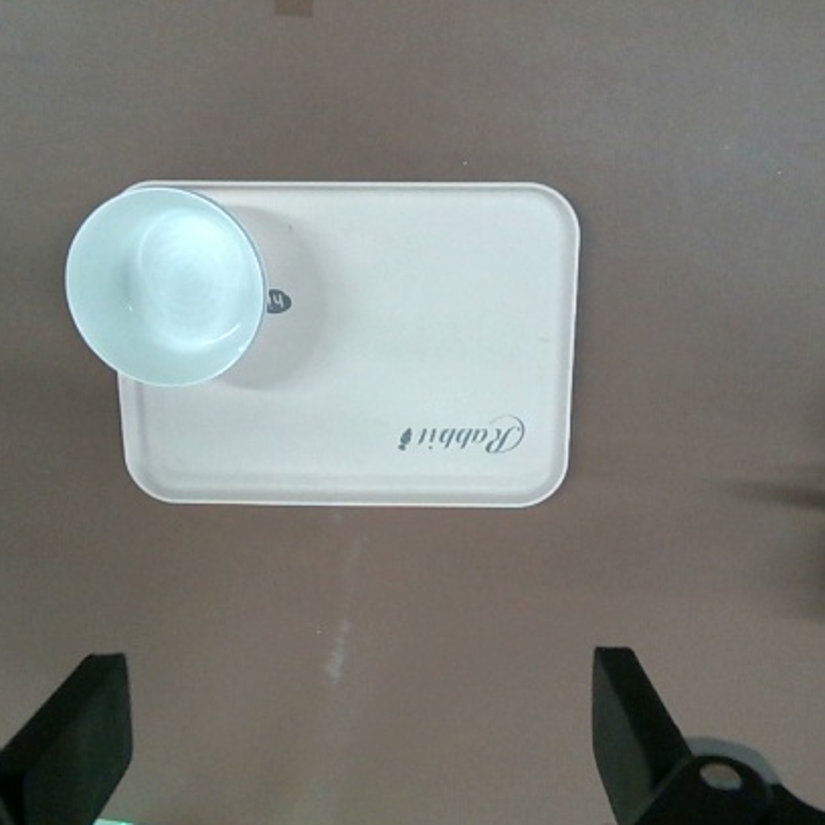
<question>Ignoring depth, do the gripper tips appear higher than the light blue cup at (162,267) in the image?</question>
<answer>No</answer>
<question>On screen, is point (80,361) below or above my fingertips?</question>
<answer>Above</answer>
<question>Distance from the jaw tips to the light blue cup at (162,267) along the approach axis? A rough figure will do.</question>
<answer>35 cm</answer>
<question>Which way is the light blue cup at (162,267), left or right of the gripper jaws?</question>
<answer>Left</answer>
